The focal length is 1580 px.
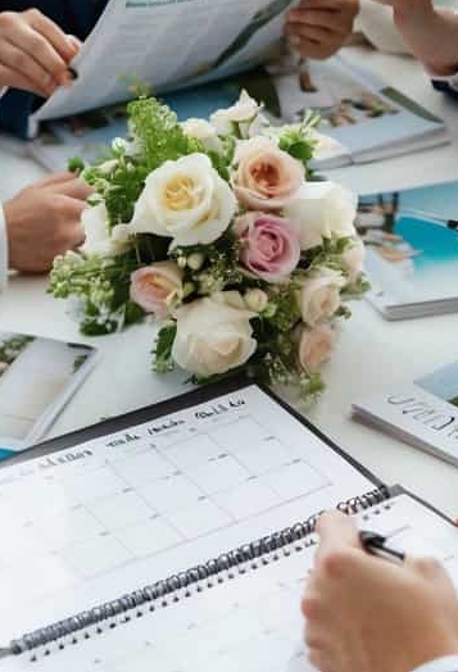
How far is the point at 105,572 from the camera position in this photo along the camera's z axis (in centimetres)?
132

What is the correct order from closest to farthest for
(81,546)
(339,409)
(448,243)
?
(81,546)
(339,409)
(448,243)

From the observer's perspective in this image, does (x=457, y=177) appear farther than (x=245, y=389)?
Yes

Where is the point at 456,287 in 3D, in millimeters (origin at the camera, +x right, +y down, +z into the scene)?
(258, -55, 1803)

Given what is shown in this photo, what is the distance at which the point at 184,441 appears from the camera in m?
1.49

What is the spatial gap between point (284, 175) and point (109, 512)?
38 centimetres

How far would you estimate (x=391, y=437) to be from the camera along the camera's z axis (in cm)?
156

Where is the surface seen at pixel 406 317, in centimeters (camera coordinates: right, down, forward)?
(20, -2, 177)

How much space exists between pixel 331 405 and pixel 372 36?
103cm

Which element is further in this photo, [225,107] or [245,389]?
[225,107]

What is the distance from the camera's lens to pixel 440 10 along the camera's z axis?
7.27 ft

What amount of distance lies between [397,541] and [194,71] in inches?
40.3

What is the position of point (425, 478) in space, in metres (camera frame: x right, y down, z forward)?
(0.18, 0.13, 1.49)

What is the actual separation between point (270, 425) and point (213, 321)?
0.11m

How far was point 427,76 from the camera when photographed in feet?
7.64

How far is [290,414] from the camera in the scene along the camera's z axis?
153 centimetres

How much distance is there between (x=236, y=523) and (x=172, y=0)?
0.84 meters

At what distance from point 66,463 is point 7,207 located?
0.47 m

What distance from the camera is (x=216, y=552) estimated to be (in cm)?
135

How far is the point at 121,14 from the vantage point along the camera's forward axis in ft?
6.42

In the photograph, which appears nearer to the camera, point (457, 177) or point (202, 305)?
point (202, 305)

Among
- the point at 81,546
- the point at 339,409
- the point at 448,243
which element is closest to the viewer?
the point at 81,546

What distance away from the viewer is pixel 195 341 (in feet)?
5.01
